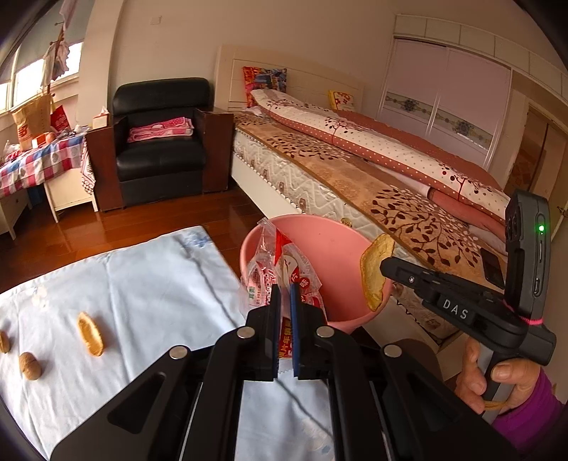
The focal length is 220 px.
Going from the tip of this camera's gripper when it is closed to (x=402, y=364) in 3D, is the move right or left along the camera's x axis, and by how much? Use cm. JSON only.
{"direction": "right", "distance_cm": 4.1}

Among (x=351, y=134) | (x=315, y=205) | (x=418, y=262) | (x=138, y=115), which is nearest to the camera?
(x=418, y=262)

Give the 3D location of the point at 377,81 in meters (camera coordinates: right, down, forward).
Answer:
(1.264, -2.089, 2.249)

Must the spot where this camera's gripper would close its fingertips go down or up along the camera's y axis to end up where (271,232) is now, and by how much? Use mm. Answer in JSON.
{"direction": "up", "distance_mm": 36}

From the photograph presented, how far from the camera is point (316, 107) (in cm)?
163.7

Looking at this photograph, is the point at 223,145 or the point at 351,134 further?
the point at 223,145

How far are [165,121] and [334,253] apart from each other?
1524 millimetres

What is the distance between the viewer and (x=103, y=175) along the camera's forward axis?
0.89 meters

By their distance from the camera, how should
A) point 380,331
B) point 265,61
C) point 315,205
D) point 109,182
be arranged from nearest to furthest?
point 380,331
point 315,205
point 109,182
point 265,61

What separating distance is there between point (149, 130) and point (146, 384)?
1583 mm

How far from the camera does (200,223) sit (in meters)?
1.14

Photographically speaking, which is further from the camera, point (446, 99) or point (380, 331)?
point (446, 99)

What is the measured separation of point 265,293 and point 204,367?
0.07m

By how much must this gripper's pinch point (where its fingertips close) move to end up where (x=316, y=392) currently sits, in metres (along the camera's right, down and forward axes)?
(0.032, 0.126, 0.048)

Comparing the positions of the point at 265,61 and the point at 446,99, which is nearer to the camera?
the point at 265,61

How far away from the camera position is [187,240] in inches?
12.44

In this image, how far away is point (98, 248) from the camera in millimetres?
837

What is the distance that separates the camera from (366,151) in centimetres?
79.6

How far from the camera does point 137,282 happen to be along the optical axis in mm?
245

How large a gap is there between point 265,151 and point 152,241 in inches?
32.55

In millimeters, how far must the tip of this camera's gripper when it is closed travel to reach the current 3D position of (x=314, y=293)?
25

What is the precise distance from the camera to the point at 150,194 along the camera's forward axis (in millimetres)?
1140

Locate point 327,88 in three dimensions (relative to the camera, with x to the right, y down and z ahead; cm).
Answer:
(45.3, -154.0, 190.6)

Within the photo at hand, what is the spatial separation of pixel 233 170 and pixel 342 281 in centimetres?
117.8

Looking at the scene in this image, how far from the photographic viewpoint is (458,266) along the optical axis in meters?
0.39

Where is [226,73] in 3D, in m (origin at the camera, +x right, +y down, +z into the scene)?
(-0.481, -1.321, 1.389)

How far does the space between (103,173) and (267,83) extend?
1419 mm
